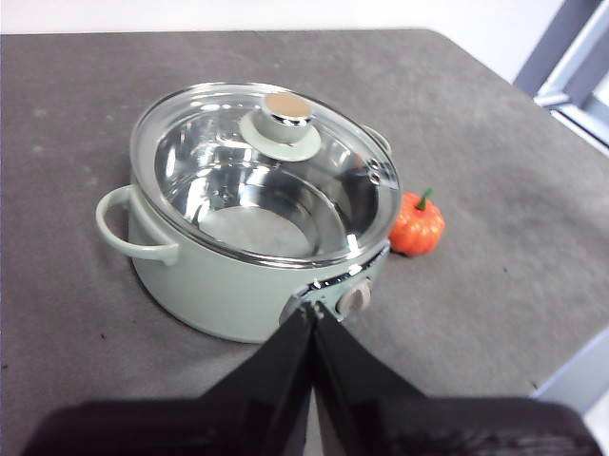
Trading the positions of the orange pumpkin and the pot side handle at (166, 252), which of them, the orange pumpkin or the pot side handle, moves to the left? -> The orange pumpkin.
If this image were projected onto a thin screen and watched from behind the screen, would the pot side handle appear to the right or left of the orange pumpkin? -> Right.
